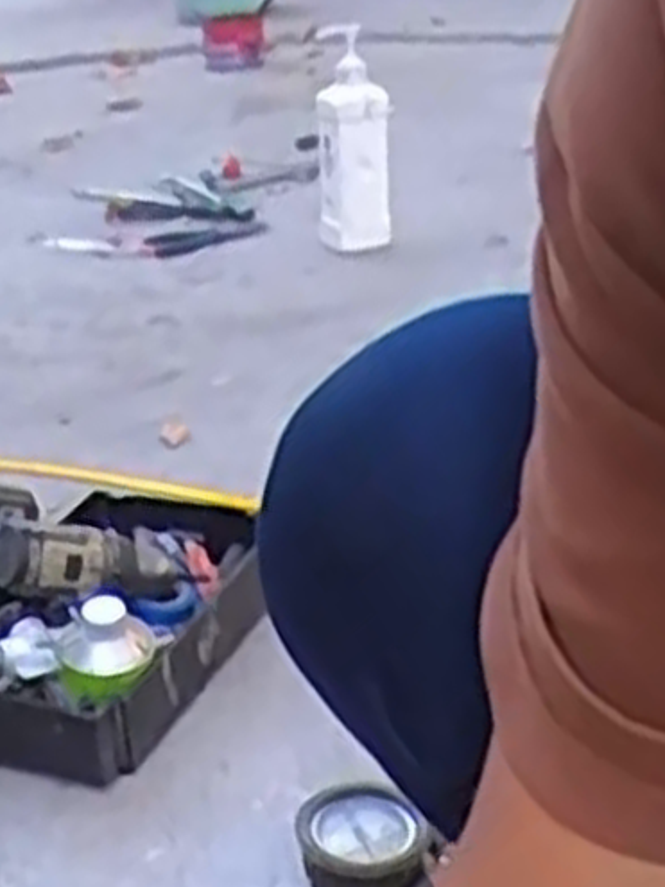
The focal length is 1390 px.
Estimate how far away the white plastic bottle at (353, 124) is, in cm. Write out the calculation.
Endpoints: (353, 23), (353, 254)
Actual size ≈ 28.6 cm
Apparent size = 254 − 23 = 231 px
Distance = focal length × actual size / apparent size = 1390 × 28.6 / 231 = 172.1 cm
